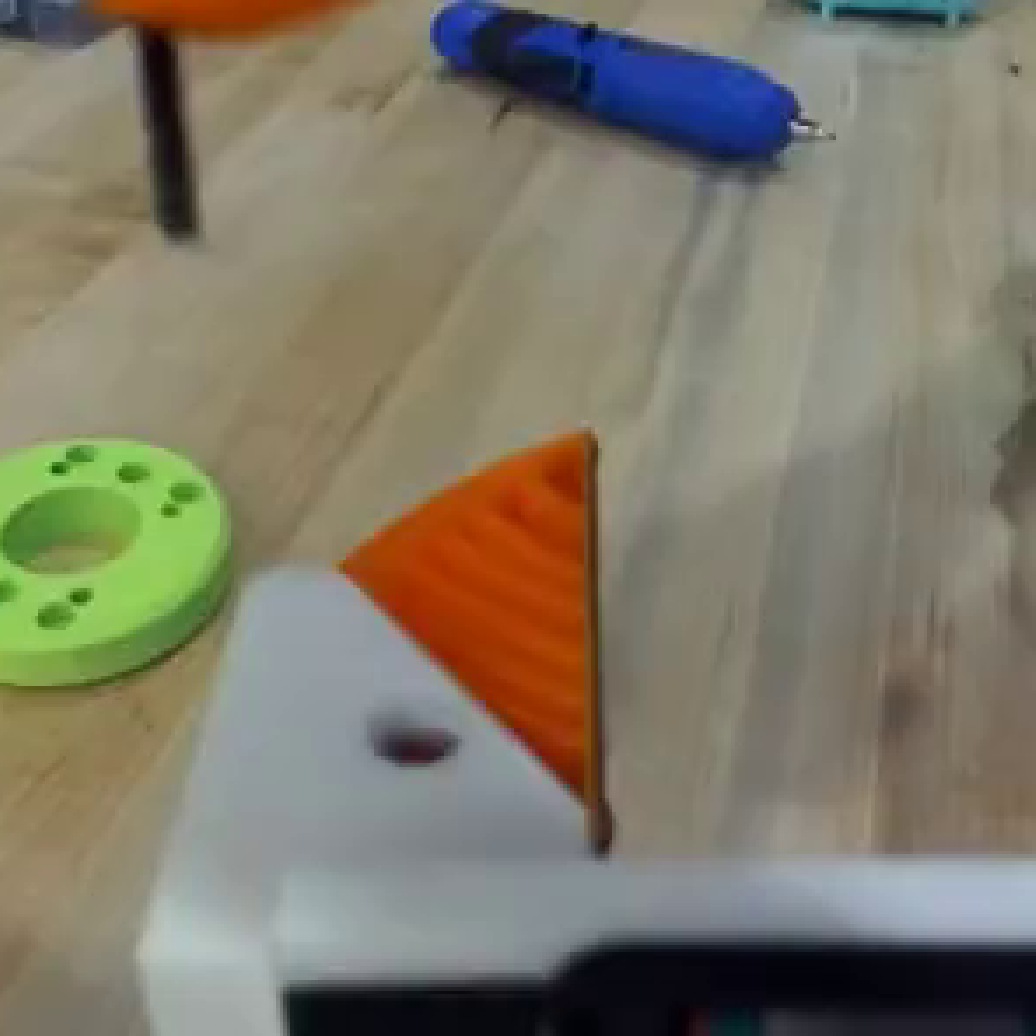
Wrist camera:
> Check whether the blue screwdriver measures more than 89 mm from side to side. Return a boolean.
false
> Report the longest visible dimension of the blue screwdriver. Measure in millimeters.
218 mm
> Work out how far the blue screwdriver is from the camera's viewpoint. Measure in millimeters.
623 mm
